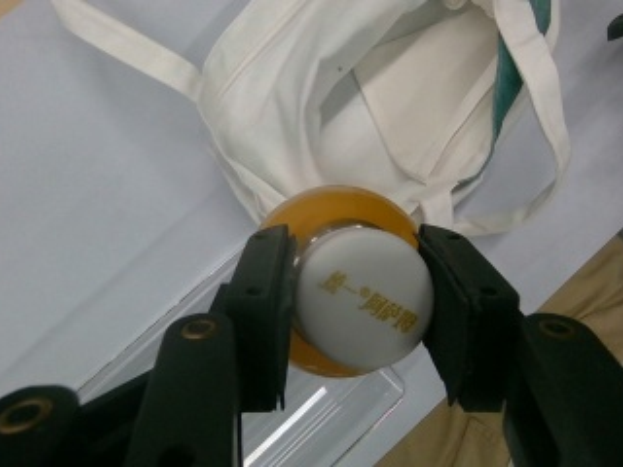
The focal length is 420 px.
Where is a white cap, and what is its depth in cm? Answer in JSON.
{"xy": [363, 287], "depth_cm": 9.0}
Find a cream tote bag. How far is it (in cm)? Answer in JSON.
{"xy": [440, 59], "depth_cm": 38.8}
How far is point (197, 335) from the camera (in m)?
0.069
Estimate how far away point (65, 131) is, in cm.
35.5
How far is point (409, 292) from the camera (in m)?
0.091
